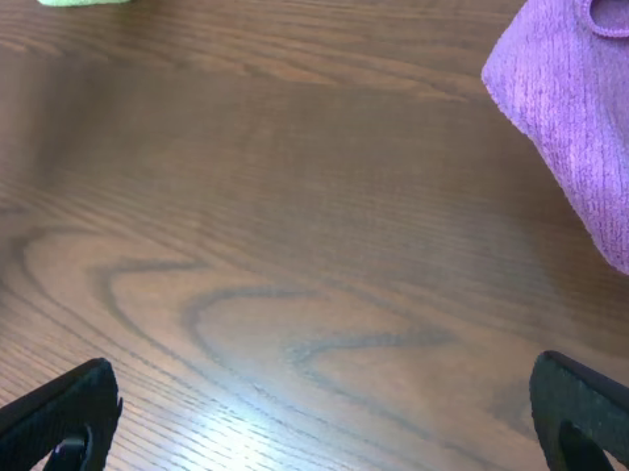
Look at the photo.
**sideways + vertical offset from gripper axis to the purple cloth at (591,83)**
Right by 6.4 in, up by 1.9 in

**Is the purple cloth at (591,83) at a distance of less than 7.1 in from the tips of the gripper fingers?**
Nope

